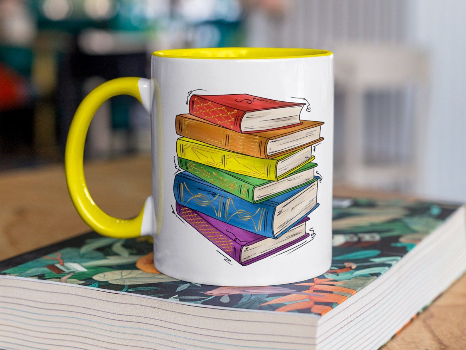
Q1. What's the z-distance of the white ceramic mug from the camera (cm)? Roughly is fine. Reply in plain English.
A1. It's roughly 35 centimetres from the lens.

